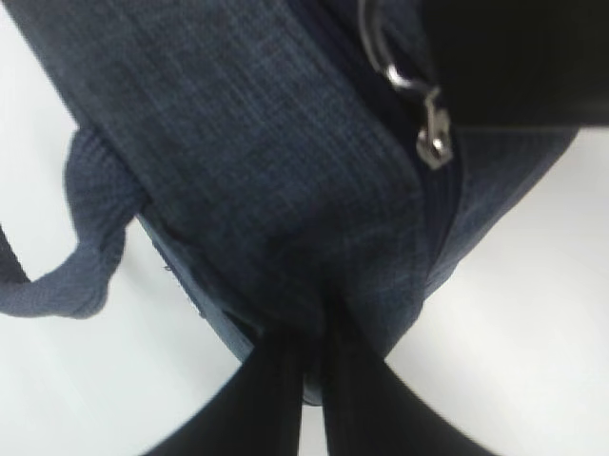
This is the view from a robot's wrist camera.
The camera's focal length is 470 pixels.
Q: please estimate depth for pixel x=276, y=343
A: Roughly 9.5 cm.
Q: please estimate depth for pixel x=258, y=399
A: Roughly 7.6 cm.
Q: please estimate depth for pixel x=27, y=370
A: Roughly 23.6 cm.
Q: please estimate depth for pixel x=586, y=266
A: Roughly 25.1 cm.
